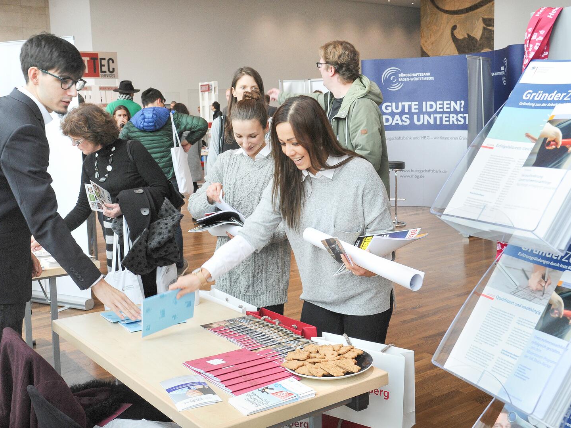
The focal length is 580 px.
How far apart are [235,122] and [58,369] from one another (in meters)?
1.33

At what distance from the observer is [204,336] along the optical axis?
198 cm

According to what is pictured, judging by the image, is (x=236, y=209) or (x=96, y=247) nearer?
(x=236, y=209)

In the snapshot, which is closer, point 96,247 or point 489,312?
point 489,312

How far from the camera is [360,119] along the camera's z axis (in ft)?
10.6

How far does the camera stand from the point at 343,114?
10.8 feet

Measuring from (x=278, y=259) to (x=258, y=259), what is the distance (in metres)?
0.09

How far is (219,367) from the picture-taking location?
1.66 meters

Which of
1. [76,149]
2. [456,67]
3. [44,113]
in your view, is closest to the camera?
[44,113]

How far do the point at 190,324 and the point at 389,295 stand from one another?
2.43ft

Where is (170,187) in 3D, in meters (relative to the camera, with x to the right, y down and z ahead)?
(-0.63, -0.14, 3.18)

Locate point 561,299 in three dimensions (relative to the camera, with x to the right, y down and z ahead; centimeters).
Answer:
(62, 19, 131)

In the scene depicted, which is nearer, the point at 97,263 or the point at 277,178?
the point at 277,178

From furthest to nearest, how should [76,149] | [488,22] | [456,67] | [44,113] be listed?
[488,22] > [456,67] > [76,149] > [44,113]

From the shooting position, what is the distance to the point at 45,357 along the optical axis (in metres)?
3.70

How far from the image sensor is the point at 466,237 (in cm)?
680

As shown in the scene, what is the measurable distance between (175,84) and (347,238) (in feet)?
42.3

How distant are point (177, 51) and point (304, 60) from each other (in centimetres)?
417

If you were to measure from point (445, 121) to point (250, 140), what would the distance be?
628 centimetres

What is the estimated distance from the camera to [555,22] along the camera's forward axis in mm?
1995

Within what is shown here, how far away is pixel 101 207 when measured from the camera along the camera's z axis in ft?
9.70

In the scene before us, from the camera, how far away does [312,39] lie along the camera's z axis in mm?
16811

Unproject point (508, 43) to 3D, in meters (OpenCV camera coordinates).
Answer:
(4.10, -3.14, 10.66)
